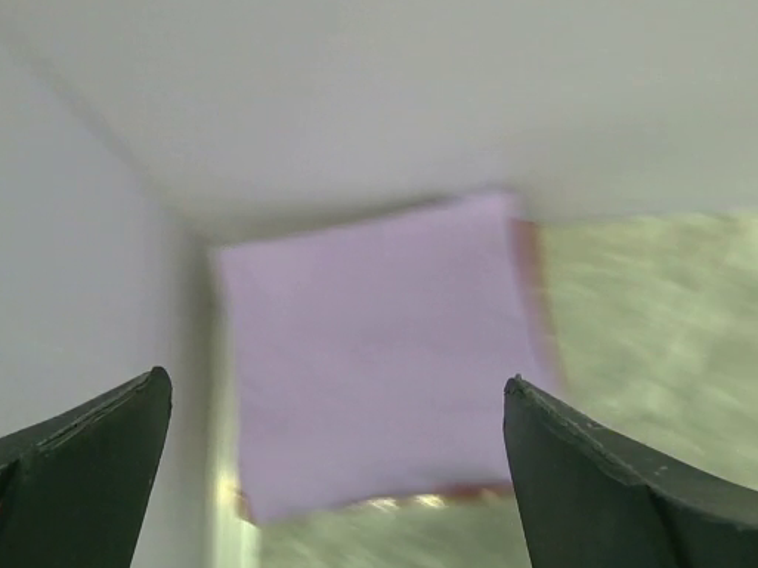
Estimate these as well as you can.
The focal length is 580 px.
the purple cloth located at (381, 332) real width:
0.23 meters
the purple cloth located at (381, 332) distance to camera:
0.46 meters
